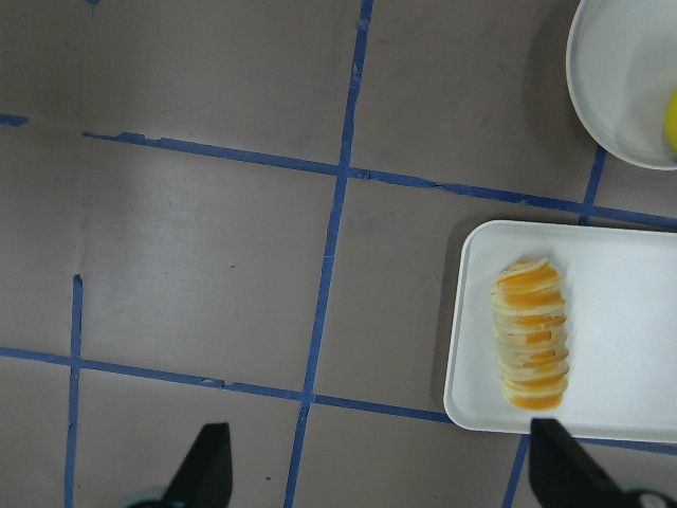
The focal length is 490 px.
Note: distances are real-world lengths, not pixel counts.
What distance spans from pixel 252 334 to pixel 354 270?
0.409ft

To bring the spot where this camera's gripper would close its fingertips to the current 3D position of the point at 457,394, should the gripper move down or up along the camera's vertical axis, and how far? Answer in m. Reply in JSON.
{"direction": "down", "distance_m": 0.085}

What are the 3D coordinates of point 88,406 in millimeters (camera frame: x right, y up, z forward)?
(-269, -162, 524)

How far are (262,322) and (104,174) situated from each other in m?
0.209

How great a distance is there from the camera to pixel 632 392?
1.650ft

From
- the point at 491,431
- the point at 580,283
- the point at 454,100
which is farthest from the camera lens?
the point at 491,431

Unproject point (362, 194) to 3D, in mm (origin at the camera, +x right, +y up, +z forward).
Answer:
(21, 59, 468)

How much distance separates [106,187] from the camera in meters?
0.471

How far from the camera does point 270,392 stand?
516mm

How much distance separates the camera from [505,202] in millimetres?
468

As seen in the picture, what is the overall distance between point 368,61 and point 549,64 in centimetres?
16.2

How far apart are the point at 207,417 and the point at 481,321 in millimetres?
304

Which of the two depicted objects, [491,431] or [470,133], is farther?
[491,431]

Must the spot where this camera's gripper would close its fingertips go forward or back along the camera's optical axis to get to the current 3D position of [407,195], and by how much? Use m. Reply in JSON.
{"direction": "forward", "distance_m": 0.307}

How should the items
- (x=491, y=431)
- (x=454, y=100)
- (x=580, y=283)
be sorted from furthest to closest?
1. (x=491, y=431)
2. (x=580, y=283)
3. (x=454, y=100)

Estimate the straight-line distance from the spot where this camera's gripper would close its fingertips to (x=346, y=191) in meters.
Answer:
0.330

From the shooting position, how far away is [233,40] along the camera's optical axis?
44.0 cm

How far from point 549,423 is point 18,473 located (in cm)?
61.4

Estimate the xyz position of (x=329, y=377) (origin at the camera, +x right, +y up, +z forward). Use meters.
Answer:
(-0.011, -0.126, 0.510)

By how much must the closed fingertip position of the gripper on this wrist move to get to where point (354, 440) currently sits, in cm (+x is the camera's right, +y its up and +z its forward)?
(0.4, -14.1, 36.6)

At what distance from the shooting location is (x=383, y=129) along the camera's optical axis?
0.455 meters

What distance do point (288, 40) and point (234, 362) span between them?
12.48 inches

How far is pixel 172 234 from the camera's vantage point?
480 millimetres

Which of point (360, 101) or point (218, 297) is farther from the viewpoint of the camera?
point (218, 297)

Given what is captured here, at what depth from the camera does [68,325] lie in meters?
0.504

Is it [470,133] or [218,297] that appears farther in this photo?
[218,297]

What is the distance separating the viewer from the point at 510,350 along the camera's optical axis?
46.1 centimetres
